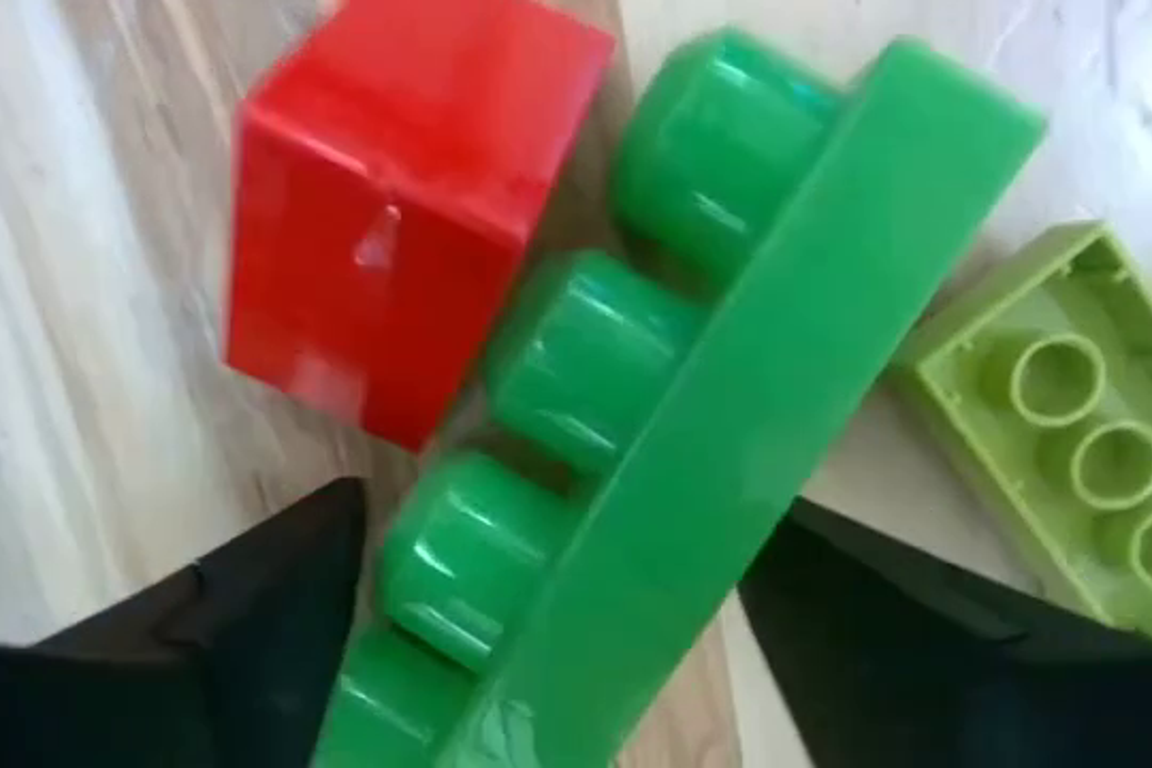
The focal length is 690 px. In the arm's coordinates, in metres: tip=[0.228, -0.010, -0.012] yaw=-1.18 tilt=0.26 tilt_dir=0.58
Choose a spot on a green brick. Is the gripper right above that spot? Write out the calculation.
Green brick: pixel (658, 451)
Going straight down, the gripper lands at: (554, 511)
Offset right in the image ≈ 0.010 m
Offset up in the image ≈ 0.016 m
Image right, in the arm's axes = (cos(yaw), sin(yaw)) = (cos(-1.18), sin(-1.18)) = (0.381, -0.925)
Image up, in the arm's axes = (-sin(yaw), cos(yaw)) = (0.925, 0.381)
Move = offset right * image right + offset up * image up = 0.010 * (0.381, -0.925) + 0.016 * (0.925, 0.381) = (0.019, -0.003) m
New position = tip + move = (0.228, -0.010) + (0.019, -0.003) = (0.247, -0.013) m
Distance to move = sqrt(0.019^2 + (-0.003)^2) = 0.019 m
Lined up (within 0.02 m)? 0.019 < 0.02, so yes
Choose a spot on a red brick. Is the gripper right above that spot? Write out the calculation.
Red brick: pixel (404, 203)
Going straight down, the gripper lands at: (554, 511)
Offset right in the image ≈ -0.016 m
Offset up in the image ≈ 0.041 m
Image right, in the arm's axes = (cos(yaw), sin(yaw)) = (cos(-1.18), sin(-1.18)) = (0.381, -0.925)
Image up, in the arm's axes = (-sin(yaw), cos(yaw)) = (0.925, 0.381)
Move = offset right * image right + offset up * image up = -0.016 * (0.381, -0.925) + 0.041 * (0.925, 0.381) = (0.032, 0.030) m
New position = tip + move = (0.228, -0.010) + (0.032, 0.030) = (0.260, 0.020) m
Distance to move = sqrt(0.032^2 + 0.030^2) = 0.044 m
Lined up (within 0.02 m)? 0.044 >= 0.02, so no
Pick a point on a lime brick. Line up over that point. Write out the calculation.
Lime brick: pixel (1052, 417)
Going straight down, the gripper lands at: (554, 511)
Offset right in the image ≈ 0.068 m
Offset up in the image ≈ 0.016 m
Image right, in the arm's axes = (cos(yaw), sin(yaw)) = (cos(-1.18), sin(-1.18)) = (0.381, -0.925)
Image up, in the arm's axes = (-sin(yaw), cos(yaw)) = (0.925, 0.381)
Move = offset right * image right + offset up * image up = 0.068 * (0.381, -0.925) + 0.016 * (0.925, 0.381) = (0.041, -0.057) m
New position = tip + move = (0.228, -0.010) + (0.041, -0.057) = (0.269, -0.067) m
Distance to move = sqrt(0.041^2 + (-0.057)^2) = 0.070 m
Lined up before the move (within 0.02 m)? 0.070 >= 0.02, so no
